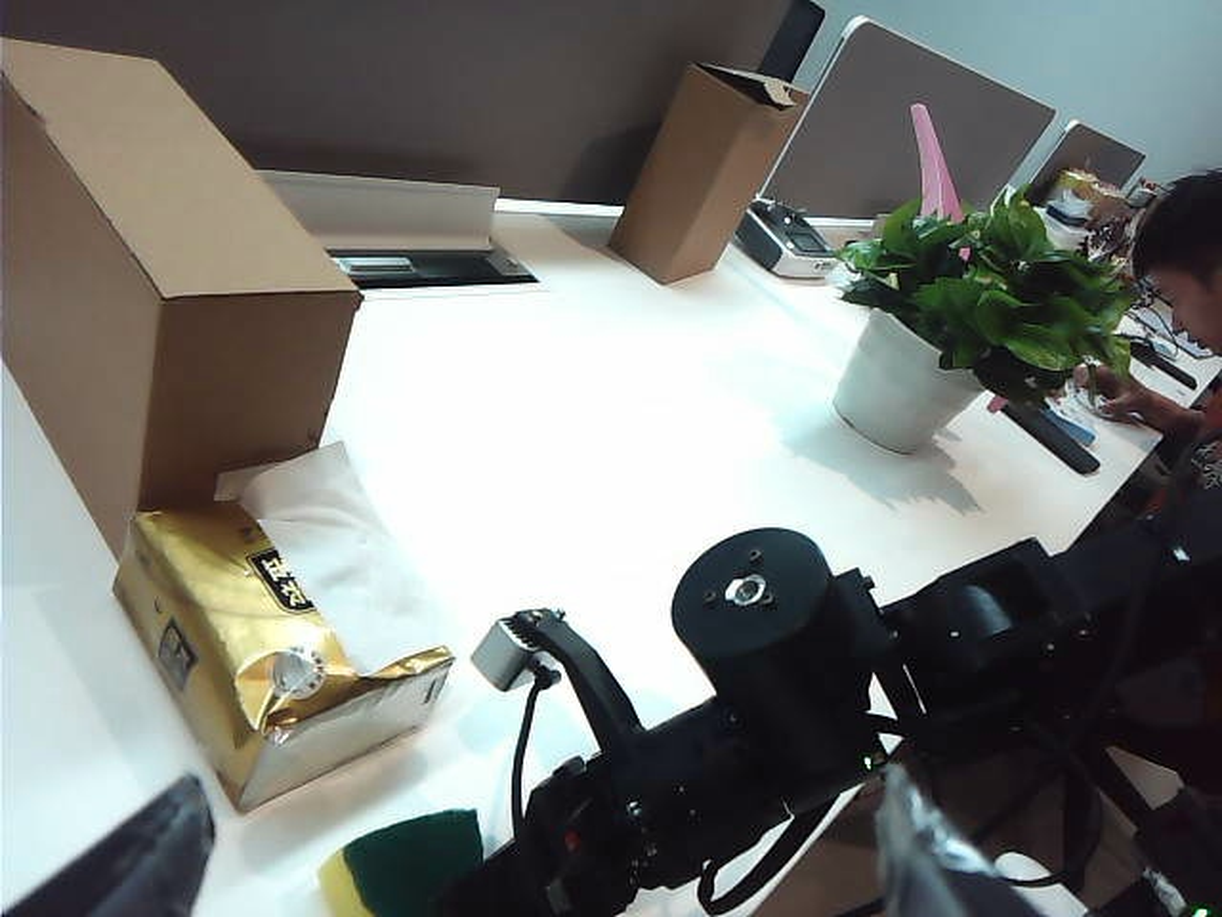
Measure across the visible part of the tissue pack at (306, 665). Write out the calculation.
Actual span ~ 13.8 cm
Edges: (215, 505), (357, 755)
Apparent span = sqrt((357 - 215)**2 + (755 - 505)**2) = 288 px
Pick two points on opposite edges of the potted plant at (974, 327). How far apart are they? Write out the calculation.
Actual span ~ 19.9 cm
Edges: (934, 216), (999, 393)
Apparent span = sqrt((999 - 934)**2 + (393 - 216)**2) = 189 px
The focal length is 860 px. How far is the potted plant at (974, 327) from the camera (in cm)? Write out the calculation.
Distance = focal length * actual span / apparent span = 860 * 19.9 / 189 = 90.6 cm
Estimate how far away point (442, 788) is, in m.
0.431
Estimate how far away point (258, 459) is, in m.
0.445
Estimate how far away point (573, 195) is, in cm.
109.9
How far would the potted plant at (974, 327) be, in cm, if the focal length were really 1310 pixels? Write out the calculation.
Distance = focal length * actual span / apparent span = 1310 * 19.9 / 189 = 137.9 cm
